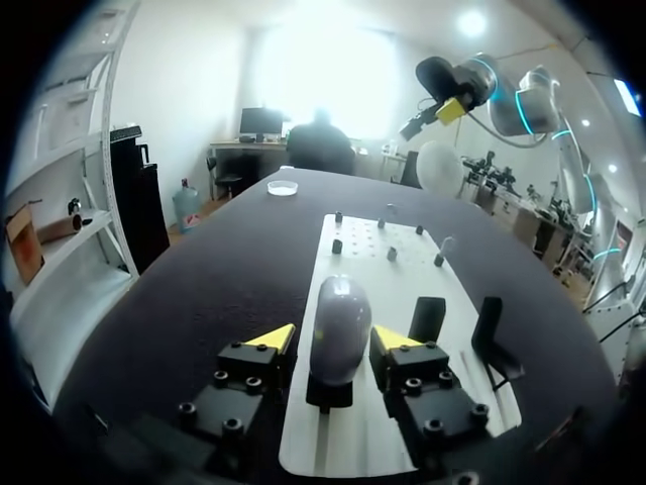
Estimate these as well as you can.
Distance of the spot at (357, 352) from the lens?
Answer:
The spot at (357, 352) sits about 8 centimetres away.
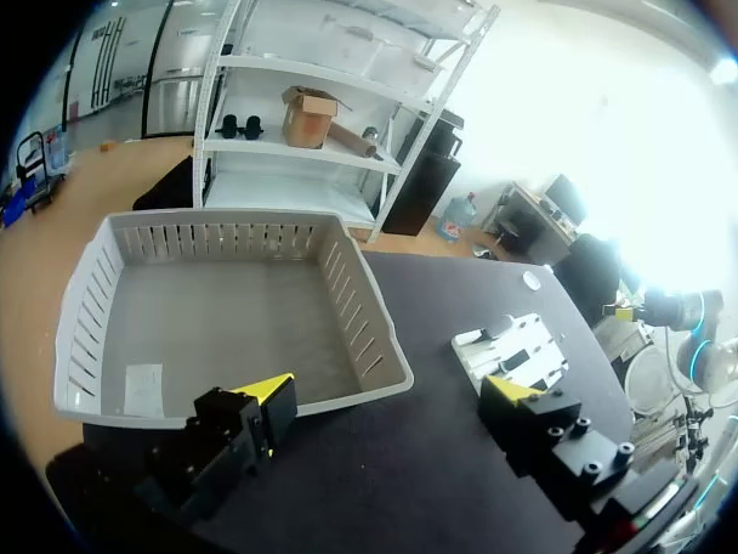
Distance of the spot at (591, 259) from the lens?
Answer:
The spot at (591, 259) sits about 133 centimetres away.
